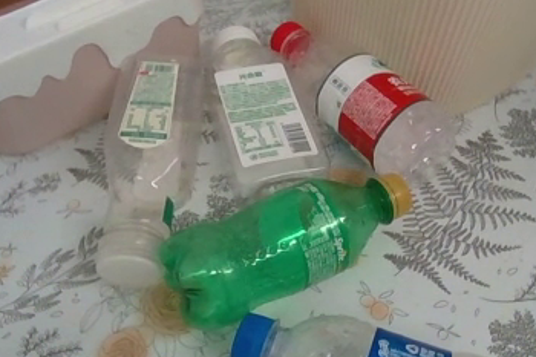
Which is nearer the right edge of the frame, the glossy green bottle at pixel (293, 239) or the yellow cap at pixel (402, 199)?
the yellow cap
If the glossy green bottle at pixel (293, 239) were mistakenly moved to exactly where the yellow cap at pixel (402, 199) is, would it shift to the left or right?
right
